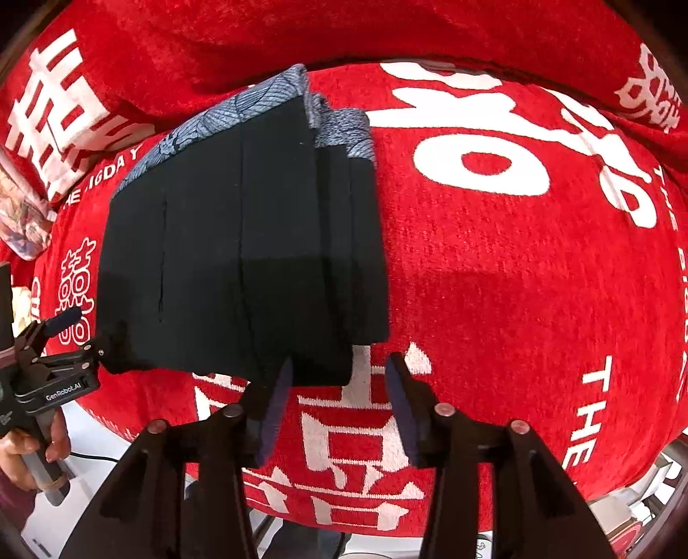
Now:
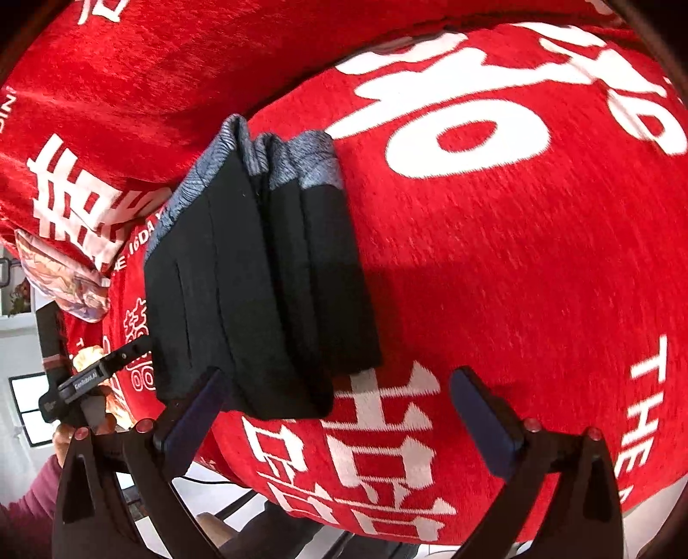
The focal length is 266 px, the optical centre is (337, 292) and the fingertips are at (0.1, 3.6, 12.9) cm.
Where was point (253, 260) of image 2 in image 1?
[302, 213]
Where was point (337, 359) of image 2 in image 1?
[360, 331]
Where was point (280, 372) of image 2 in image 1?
[314, 339]
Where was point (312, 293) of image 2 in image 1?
[352, 260]
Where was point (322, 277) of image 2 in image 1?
[360, 244]
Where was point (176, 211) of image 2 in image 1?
[187, 139]
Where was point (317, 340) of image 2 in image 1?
[351, 309]
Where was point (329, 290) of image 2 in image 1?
[365, 258]
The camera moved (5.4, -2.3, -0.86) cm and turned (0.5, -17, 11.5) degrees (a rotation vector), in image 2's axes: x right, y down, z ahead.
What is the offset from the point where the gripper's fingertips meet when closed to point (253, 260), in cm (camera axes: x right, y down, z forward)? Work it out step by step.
Same point in image 1: (302, 213)
Lens distortion: small
Without the rotation = (302, 213) rotated by (-0.5, 17, -11.5) degrees = (366, 216)
Parallax in x = 366 - 253 = 113 px
Pixels from centre = 366 - 337 = 29 px
Depth = (focal length * move right - pixels from centre * move ahead) / parallax = (266 * 5.4 - 29 * (-0.86)) / 113 = (1436.4 - (-24.94)) / 113 = 1461.34 / 113 = 12.9 cm
Right of the camera ~ -4.3 cm
Down from the camera ~ -1.7 cm
From the fingertips = (right, down, depth) - fingertips = (-4.3, -1.7, 12.9) - (0.1, 3.6, 12.9) = (-4.4, -5.3, 0.0) cm
Between the fingers? no
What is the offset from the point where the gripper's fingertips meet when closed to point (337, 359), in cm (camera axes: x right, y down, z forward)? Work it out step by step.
Same point in image 1: (360, 331)
Lens distortion: small
Without the rotation = (360, 331) rotated by (-0.5, 17, -11.5) degrees = (452, 322)
Parallax in x = 452 - 337 = 115 px
Pixels from centre = 452 - 337 = 115 px
Depth = (focal length * move right - pixels from centre * move ahead) / parallax = (266 * 5.4 - 115 * (-0.86)) / 115 = (1436.4 - (-98.9)) / 115 = 1535.3 / 115 = 13.4 cm
Right of the camera = (x - centre x) * depth / focal length = (337 - 337) * 13.4 / 266 = 0.0 cm
Down from the camera = (y - centre y) * depth / focal length = (359 - 292) * 13.4 / 266 = 3.4 cm
From the fingertips = (right, down, depth) - fingertips = (0.0, 3.4, 13.4) - (0.1, 3.6, 12.9) = (-0.1, -0.2, 0.5) cm
Between the fingers? maybe
